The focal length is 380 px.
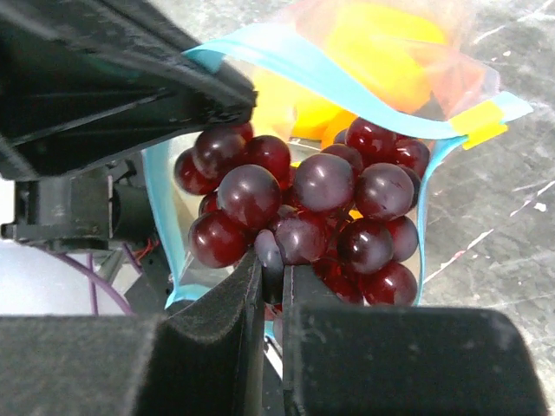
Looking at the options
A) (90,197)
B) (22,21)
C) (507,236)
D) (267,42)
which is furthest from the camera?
(90,197)

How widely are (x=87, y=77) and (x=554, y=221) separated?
313mm

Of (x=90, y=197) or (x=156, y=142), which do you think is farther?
(x=90, y=197)

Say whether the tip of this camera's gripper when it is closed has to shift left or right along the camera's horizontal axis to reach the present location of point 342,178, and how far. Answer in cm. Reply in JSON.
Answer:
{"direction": "right", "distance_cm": 2.0}

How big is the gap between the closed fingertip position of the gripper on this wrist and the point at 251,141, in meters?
0.046

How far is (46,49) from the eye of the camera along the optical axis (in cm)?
10.0

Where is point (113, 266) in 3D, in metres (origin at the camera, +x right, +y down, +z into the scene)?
(-0.194, 0.069, 0.454)

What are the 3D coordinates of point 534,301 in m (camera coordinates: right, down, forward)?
(0.194, 0.070, 0.272)

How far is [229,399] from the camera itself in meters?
0.058

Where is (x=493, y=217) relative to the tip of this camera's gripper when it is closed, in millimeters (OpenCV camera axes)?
(171, -10, 140)

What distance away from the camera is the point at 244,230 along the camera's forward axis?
0.128 metres

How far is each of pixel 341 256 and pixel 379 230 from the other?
0.053 ft

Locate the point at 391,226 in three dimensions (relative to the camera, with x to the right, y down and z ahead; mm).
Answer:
(41, 7, 133)

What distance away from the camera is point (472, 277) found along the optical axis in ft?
0.960

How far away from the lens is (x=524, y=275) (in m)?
0.277

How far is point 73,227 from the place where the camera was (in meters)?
0.313

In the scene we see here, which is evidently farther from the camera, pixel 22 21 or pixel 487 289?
pixel 487 289

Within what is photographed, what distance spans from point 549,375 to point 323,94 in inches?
11.21

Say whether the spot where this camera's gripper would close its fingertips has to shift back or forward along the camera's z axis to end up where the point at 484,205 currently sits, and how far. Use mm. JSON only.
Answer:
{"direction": "forward", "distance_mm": 144}

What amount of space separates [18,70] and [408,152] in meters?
0.128

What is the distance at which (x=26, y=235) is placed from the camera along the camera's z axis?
0.297 meters

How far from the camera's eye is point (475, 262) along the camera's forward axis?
292 millimetres

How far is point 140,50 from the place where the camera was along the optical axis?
0.106 m

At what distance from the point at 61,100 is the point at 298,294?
3.70 inches

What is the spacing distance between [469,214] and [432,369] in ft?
0.997

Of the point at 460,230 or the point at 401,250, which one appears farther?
the point at 460,230

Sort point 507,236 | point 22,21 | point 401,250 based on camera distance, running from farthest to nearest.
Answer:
point 507,236 > point 401,250 > point 22,21
